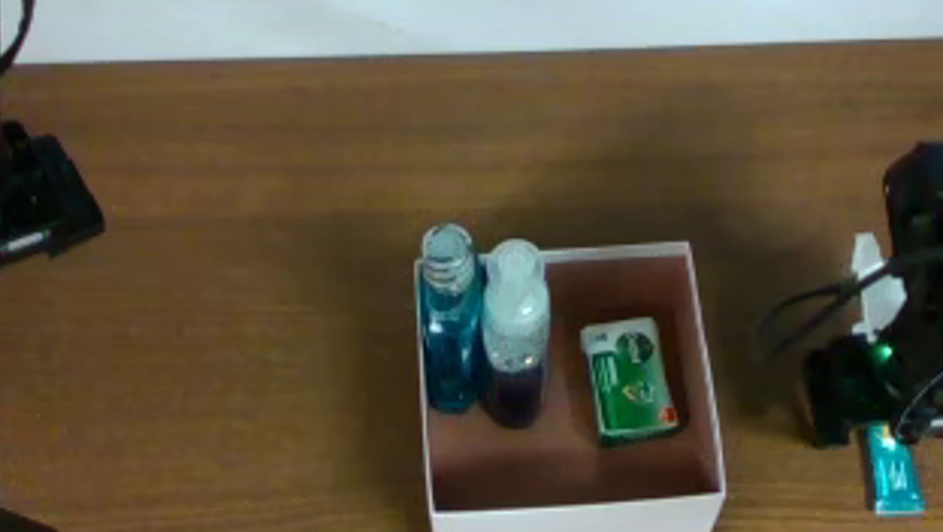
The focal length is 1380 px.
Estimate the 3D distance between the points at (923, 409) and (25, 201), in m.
0.55
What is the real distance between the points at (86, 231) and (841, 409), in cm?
47.4
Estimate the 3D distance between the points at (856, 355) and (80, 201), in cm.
48.9
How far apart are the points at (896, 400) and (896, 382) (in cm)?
1.8
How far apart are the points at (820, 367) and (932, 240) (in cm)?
19.3
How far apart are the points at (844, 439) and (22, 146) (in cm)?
53.2
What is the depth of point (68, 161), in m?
0.78
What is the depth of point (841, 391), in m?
0.89
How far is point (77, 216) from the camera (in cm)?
76.9
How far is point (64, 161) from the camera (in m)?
0.78
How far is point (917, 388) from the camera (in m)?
0.85
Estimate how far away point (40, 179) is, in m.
0.75
